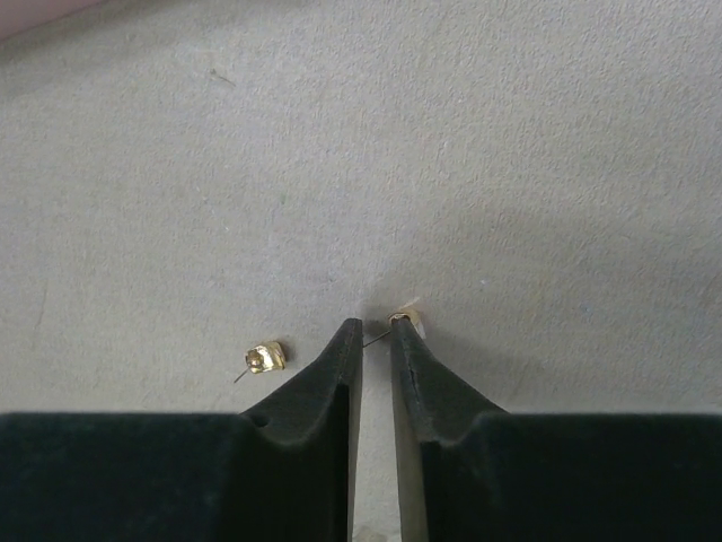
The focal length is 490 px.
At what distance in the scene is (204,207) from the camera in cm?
15.6

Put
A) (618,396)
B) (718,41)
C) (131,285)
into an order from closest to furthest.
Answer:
(718,41) < (618,396) < (131,285)

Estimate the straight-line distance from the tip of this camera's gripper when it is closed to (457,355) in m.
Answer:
0.028

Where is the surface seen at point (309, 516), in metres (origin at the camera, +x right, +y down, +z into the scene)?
(-0.006, 0.030, 0.058)

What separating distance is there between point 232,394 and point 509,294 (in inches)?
4.05

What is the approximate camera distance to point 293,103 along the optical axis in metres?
0.139

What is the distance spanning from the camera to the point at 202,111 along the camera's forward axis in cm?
14.6

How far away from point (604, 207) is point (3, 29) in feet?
0.570

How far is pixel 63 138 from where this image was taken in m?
0.158

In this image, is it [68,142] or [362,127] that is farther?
[68,142]

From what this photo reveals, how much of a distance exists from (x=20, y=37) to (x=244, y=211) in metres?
0.083

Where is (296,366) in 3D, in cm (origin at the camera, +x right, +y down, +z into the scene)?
(-2.2, 3.2, 16.7)

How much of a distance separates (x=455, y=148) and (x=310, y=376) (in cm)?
7.4

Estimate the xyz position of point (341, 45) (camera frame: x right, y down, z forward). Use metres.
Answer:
(-0.005, -0.060, 0.132)

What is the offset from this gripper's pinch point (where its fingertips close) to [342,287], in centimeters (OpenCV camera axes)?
(-1.0, -1.3, 0.5)

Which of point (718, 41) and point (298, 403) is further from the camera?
point (718, 41)

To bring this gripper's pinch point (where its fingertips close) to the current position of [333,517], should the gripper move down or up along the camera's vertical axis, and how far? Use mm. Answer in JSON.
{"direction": "down", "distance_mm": 17}

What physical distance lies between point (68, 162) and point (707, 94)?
0.607ft

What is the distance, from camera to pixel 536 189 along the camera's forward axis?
13.2 cm

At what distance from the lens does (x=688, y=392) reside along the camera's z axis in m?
0.141

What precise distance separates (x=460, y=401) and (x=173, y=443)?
59 mm

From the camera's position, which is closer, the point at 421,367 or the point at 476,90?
the point at 421,367

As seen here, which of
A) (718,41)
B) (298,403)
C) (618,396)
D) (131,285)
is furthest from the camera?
(131,285)

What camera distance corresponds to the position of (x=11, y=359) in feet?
0.637

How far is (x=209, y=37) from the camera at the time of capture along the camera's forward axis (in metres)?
0.139

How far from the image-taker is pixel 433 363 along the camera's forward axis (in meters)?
0.105

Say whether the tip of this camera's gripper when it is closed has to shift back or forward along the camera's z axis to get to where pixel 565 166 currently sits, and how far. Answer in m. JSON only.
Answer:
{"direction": "back", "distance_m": 0.020}
